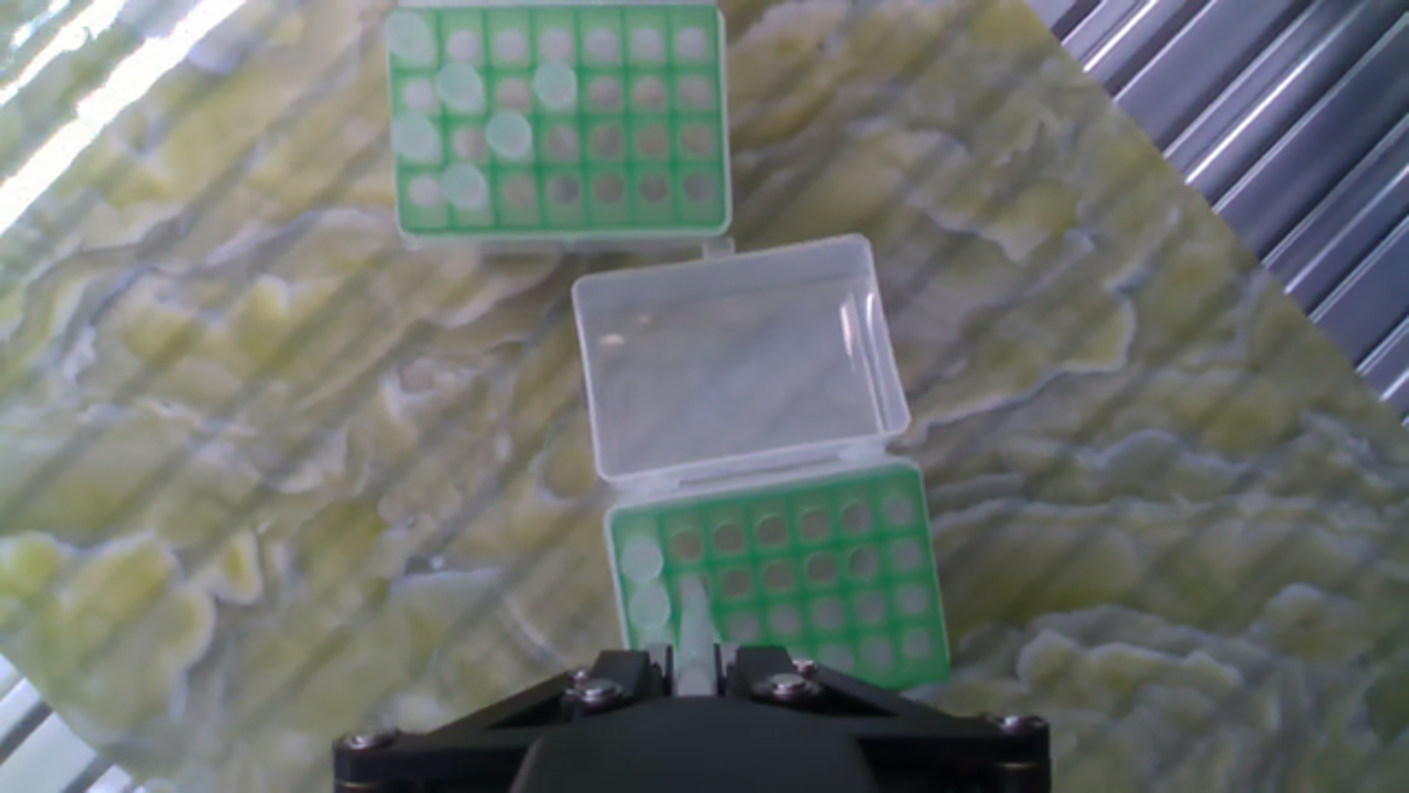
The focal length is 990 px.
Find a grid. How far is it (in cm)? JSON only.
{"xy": [809, 558], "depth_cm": 38.3}
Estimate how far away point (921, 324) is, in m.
0.516
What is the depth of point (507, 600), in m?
0.513
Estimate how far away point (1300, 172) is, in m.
0.527
